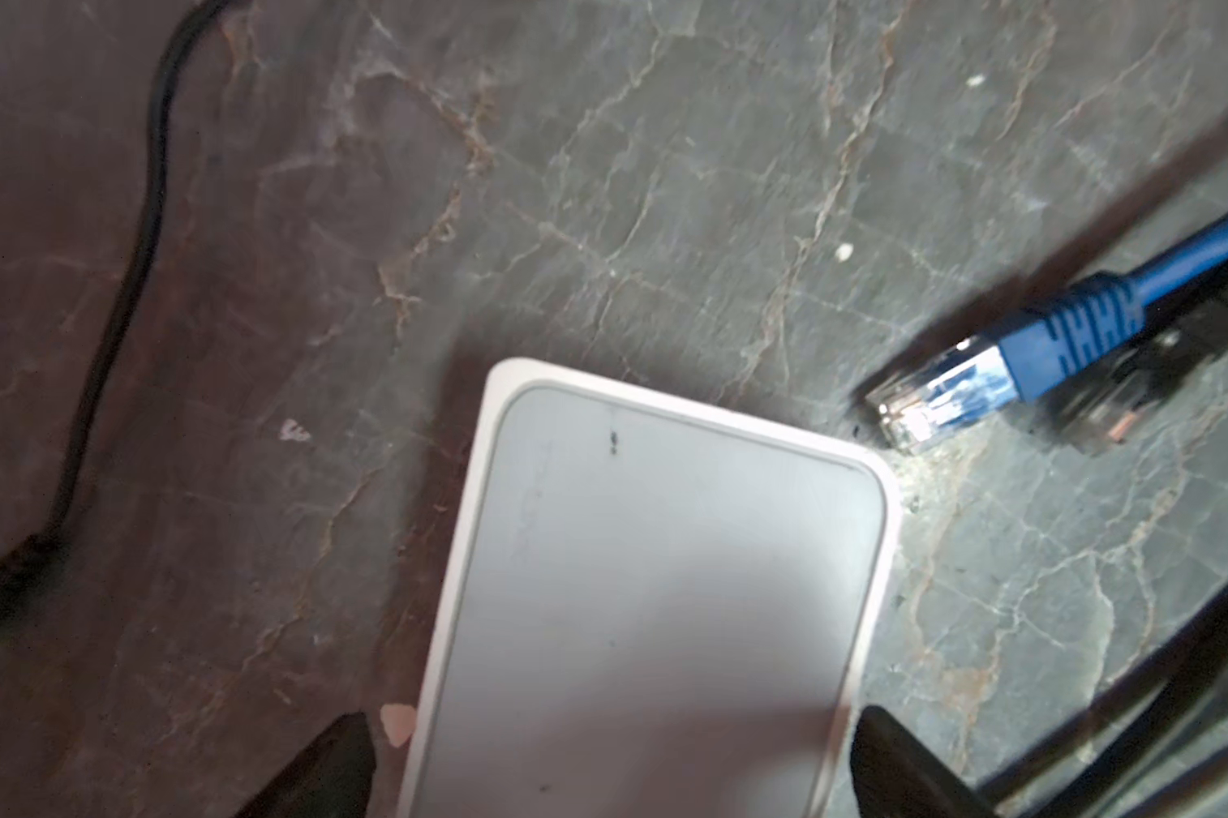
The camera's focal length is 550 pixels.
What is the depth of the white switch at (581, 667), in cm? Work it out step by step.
Real size ~ 7.2 cm
Edges: (432, 635), (851, 725)
Apparent size = sqrt((851 - 432)**2 + (725 - 635)**2) = 429 px
Distance = focal length * real size / apparent size = 550 * 7.2 / 429 = 9.2 cm
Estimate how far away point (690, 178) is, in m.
0.11
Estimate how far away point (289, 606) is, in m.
0.11
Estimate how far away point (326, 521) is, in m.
0.11
